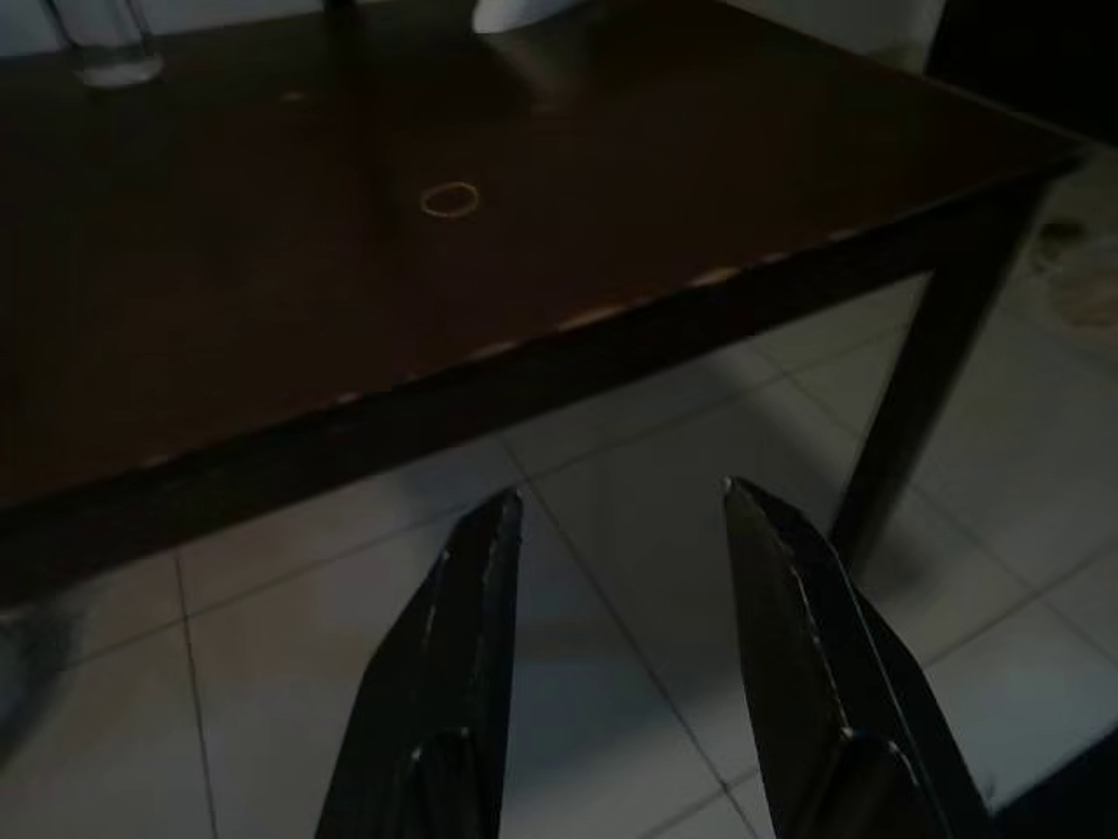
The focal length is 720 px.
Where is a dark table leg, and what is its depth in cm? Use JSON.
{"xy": [965, 287], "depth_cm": 52.1}
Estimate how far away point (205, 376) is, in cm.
32.7
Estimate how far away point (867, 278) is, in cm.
42.4
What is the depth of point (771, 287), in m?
0.384
